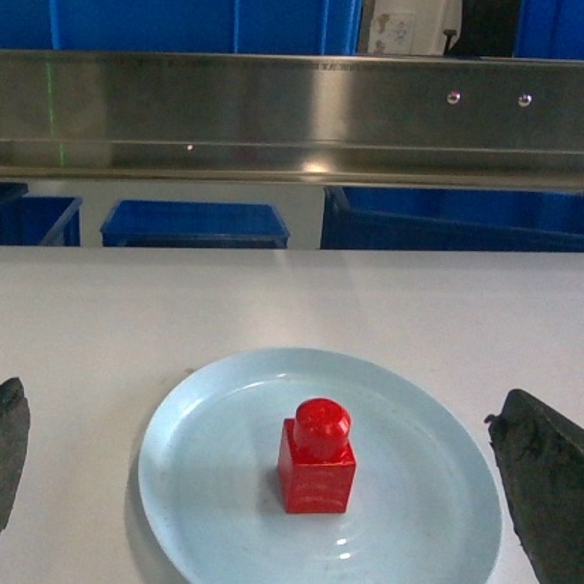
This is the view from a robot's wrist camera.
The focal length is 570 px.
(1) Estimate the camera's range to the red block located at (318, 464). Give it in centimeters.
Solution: Looking through the camera, the red block located at (318, 464) is about 28 centimeters away.
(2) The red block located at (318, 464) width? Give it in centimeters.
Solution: The red block located at (318, 464) is roughly 4 centimeters across.
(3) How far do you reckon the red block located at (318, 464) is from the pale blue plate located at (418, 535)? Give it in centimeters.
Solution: In the real scene, the red block located at (318, 464) and the pale blue plate located at (418, 535) are separated by 6 centimeters, point to point.
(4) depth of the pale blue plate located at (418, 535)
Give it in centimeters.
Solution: The pale blue plate located at (418, 535) lies at roughly 28 centimeters from the camera.
